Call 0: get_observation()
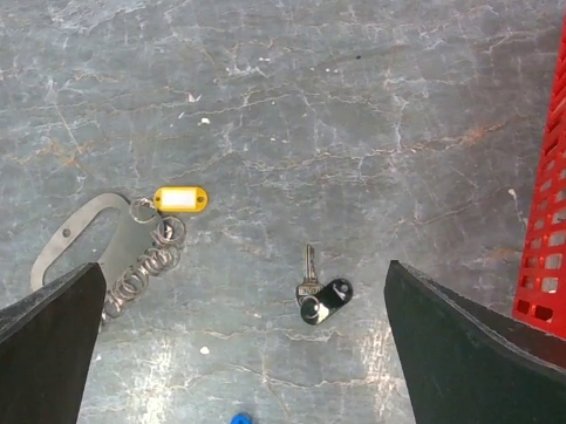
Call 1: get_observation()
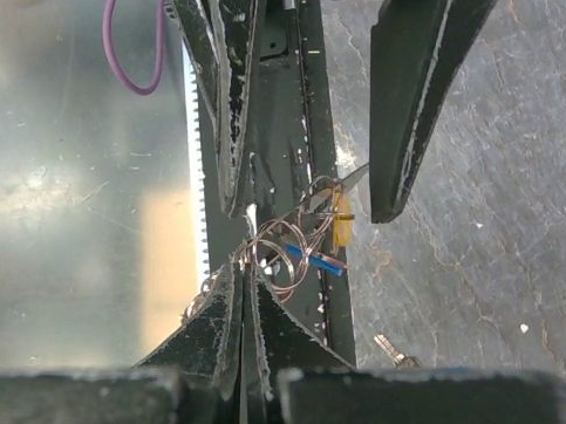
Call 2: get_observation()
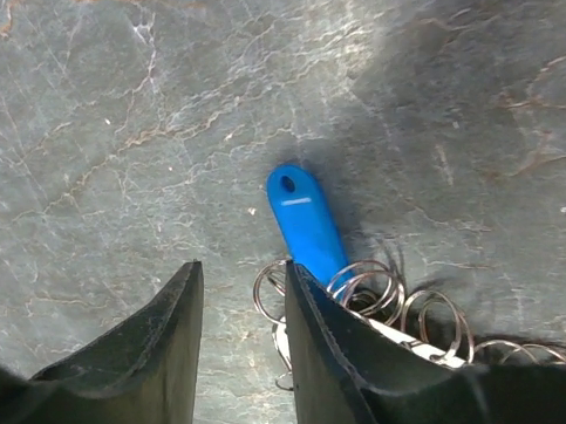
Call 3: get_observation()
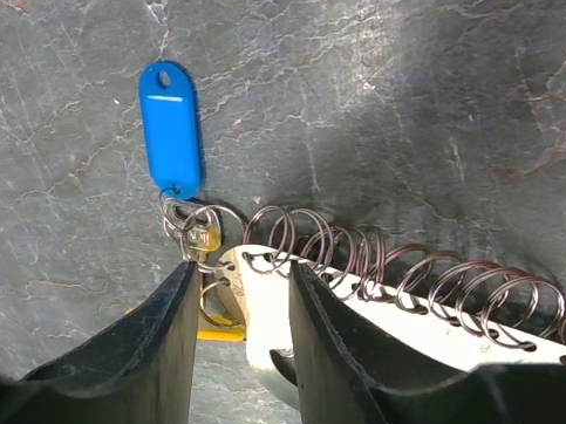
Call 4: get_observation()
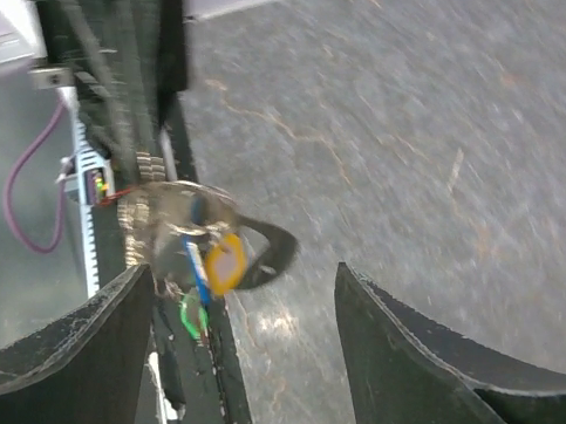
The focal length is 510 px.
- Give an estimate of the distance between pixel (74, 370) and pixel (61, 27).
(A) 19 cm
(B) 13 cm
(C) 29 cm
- (A) 19 cm
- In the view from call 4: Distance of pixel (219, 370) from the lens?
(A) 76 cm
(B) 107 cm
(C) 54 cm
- (C) 54 cm
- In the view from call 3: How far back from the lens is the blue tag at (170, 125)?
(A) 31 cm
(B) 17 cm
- (B) 17 cm
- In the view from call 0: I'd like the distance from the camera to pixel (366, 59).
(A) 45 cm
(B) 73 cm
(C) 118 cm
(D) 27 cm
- (A) 45 cm
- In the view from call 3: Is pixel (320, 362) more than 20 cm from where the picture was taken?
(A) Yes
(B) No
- (B) No
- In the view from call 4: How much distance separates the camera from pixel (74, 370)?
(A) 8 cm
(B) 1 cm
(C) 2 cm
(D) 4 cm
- (A) 8 cm
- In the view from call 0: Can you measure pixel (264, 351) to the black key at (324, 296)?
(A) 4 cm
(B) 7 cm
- (B) 7 cm
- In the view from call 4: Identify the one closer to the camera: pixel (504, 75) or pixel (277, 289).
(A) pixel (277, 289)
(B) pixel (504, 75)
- (A) pixel (277, 289)
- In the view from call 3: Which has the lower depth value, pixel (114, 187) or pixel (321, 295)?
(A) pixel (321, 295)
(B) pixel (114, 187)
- (A) pixel (321, 295)
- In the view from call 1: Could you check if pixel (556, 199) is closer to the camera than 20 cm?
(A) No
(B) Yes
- (A) No
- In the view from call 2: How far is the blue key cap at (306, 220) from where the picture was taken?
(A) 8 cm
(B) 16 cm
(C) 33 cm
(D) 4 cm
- (B) 16 cm
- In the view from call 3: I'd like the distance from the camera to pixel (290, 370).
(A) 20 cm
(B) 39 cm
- (A) 20 cm
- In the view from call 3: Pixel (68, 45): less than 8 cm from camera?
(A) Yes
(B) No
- (B) No
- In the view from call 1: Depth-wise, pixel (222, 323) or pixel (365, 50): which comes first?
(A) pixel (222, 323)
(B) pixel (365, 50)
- (A) pixel (222, 323)
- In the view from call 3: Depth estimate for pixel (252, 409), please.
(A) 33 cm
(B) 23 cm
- (B) 23 cm
